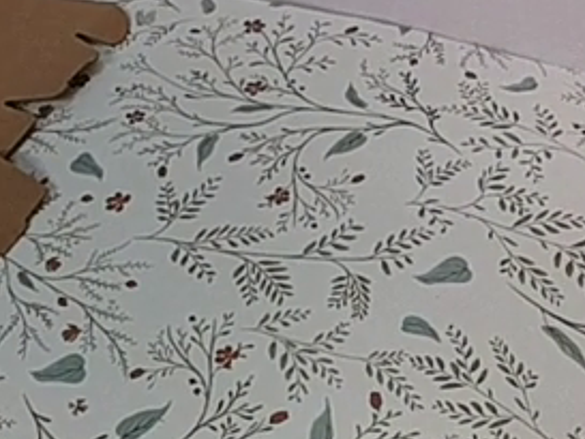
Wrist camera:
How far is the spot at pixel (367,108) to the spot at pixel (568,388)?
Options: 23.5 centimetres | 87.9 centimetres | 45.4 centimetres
23.5 centimetres

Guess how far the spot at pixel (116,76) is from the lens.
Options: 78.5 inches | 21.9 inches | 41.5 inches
21.9 inches

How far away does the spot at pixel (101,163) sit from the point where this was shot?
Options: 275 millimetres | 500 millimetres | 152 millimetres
500 millimetres

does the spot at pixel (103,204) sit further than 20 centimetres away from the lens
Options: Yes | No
Yes

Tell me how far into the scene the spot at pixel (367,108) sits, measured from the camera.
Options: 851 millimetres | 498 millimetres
498 millimetres

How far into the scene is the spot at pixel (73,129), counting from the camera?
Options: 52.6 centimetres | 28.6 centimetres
52.6 centimetres

